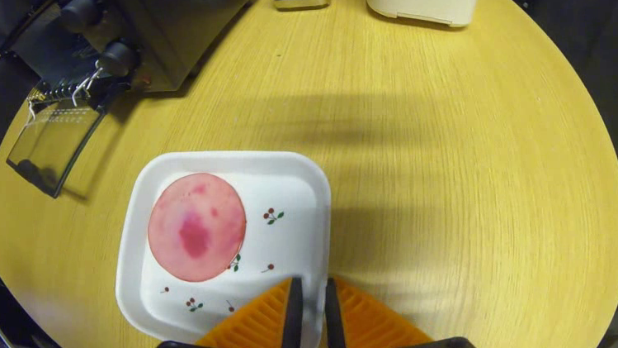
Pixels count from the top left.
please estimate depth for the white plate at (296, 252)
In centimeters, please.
16.9 centimeters
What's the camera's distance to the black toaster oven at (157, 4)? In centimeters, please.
15.5 centimeters
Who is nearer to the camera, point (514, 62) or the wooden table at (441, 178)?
the wooden table at (441, 178)
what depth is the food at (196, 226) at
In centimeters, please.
18.3 centimeters
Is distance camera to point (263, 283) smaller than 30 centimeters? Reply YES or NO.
YES
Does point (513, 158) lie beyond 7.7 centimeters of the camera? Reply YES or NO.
YES
